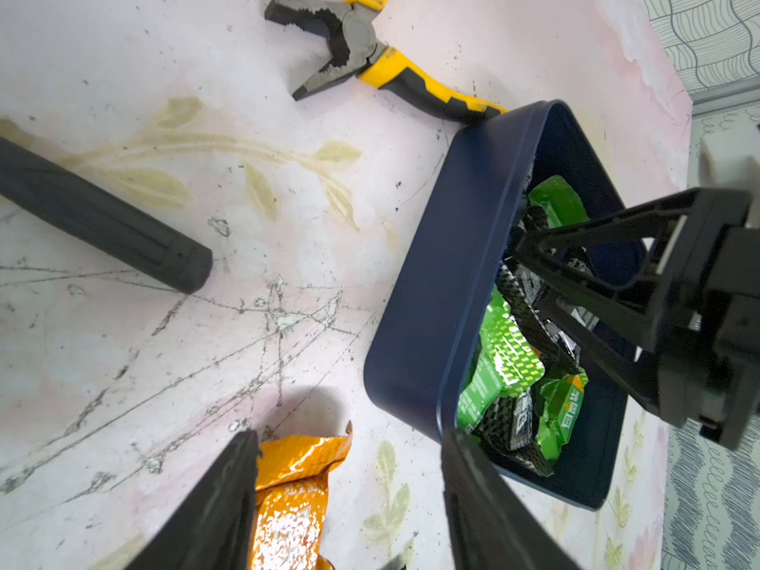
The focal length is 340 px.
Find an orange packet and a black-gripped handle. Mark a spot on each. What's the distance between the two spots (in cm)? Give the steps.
Orange packet: pixel (290, 487), depth ≈ 14.5 cm
Black-gripped handle: pixel (62, 198), depth ≈ 10.7 cm
Difference across the image ≈ 12.6 cm
Depth difference = 14.5 - 10.7 = 3.8 cm
Distance = √(difference across the image² + depth difference²) = √(12.6² + 3.8²) = 13.2 cm
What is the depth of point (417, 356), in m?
0.163
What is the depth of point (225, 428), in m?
0.147
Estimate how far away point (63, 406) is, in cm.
11.7
